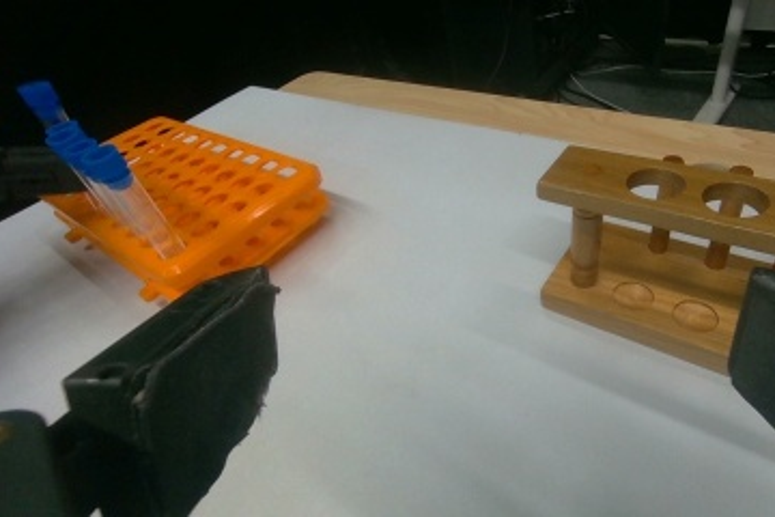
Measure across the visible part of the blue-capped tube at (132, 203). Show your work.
Actual size ≈ 6.9 cm
Edges: (91, 148), (171, 255)
Size in the image = √((171 - 91)² + (255 - 148)²) = 134 px
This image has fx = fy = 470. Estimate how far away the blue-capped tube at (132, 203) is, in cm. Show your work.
Depth = focal length × actual size / size in the image = 470 × 6.9 / 134 = 24.2 cm
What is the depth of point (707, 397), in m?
0.210
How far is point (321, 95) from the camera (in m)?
0.596
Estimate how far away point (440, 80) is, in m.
1.591
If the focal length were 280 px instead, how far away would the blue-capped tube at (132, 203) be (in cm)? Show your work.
Depth = focal length × actual size / size in the image = 280 × 6.9 / 134 = 14.4 cm
